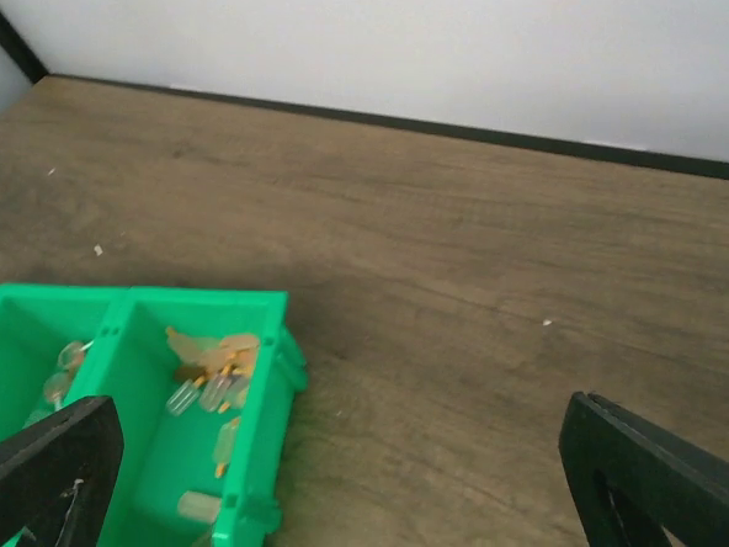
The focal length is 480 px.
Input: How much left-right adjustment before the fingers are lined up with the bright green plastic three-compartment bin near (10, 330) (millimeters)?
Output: left by 257mm
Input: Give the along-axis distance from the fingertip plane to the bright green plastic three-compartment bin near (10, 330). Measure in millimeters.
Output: 236mm
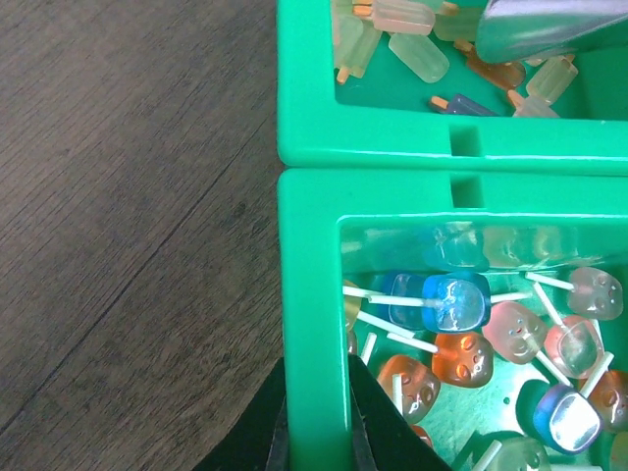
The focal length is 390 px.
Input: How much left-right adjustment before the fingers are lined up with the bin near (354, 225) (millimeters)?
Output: right by 6mm
